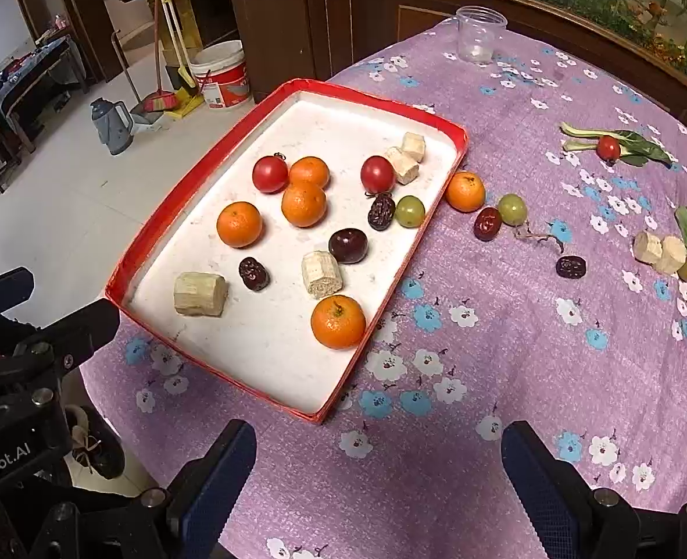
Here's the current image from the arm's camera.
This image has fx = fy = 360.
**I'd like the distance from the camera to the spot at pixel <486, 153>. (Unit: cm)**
33.6

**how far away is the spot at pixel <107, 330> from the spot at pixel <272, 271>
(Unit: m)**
0.156

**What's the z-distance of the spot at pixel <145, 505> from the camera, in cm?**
6.2

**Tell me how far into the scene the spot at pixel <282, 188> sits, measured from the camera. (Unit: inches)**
12.3

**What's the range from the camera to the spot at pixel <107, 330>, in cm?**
12.5

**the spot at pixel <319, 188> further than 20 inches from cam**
No

